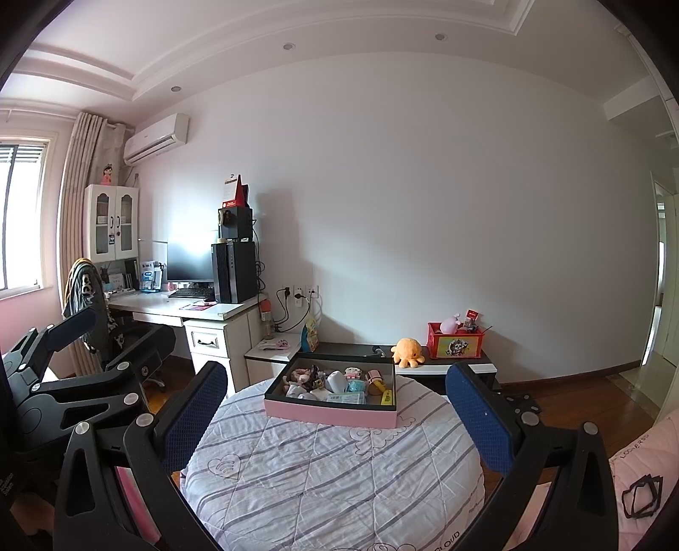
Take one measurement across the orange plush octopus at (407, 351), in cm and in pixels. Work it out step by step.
Real span ≈ 17.0 cm
Endpoints: (405, 337), (410, 367)
Span in the image = √((410 − 405)² + (367 − 337)²) = 30 px
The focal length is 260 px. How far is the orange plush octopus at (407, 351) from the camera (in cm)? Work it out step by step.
Depth = focal length × real span / span in the image = 260 × 17.0 / 30 = 147.3 cm
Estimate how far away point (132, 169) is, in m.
1.930
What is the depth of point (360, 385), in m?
0.584
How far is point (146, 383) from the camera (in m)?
1.671
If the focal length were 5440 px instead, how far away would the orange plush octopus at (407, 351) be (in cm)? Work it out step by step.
Depth = focal length × real span / span in the image = 5440 × 17.0 / 30 = 3082.7 cm
